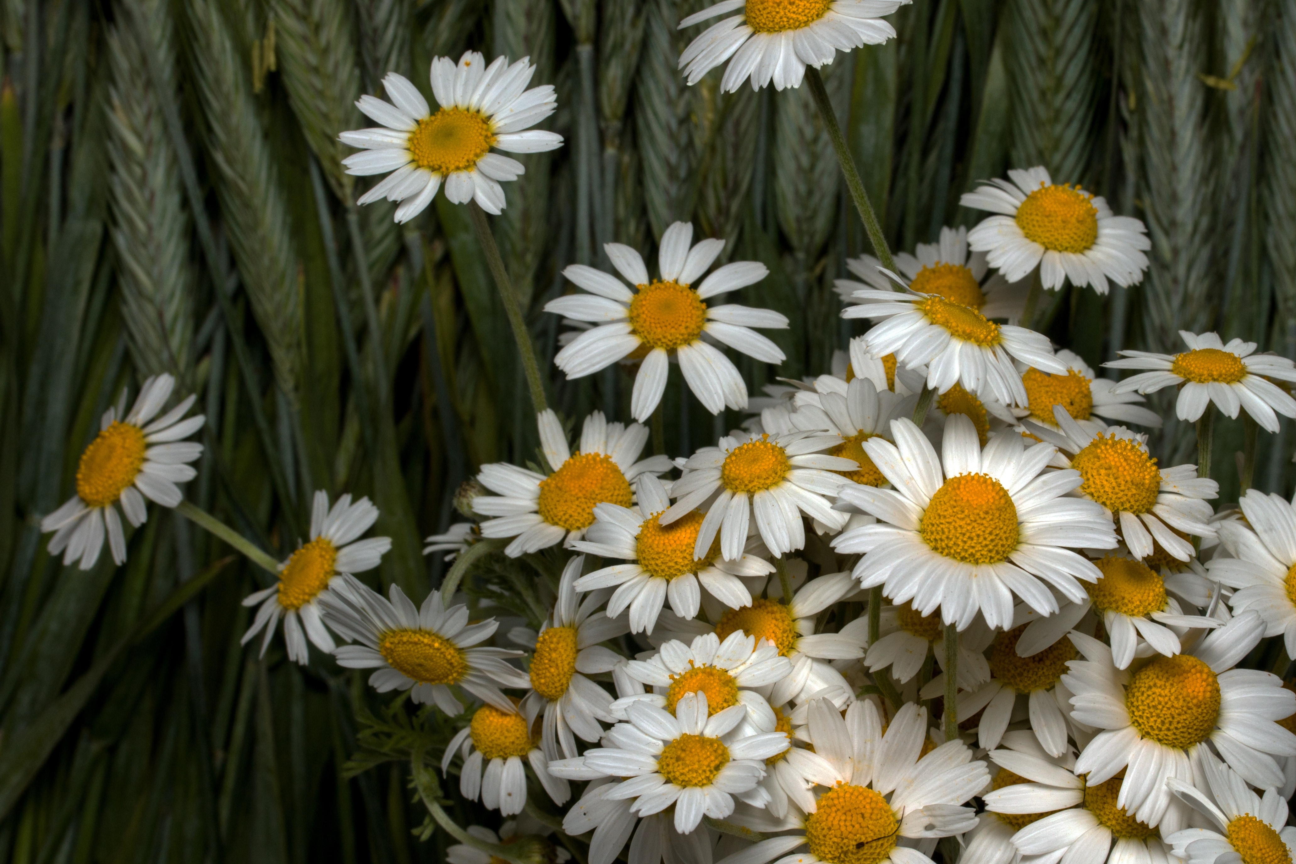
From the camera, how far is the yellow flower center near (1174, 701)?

20 centimeters

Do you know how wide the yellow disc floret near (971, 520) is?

1 centimeter

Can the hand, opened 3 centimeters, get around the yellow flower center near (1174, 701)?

yes

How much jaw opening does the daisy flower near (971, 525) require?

3 centimeters

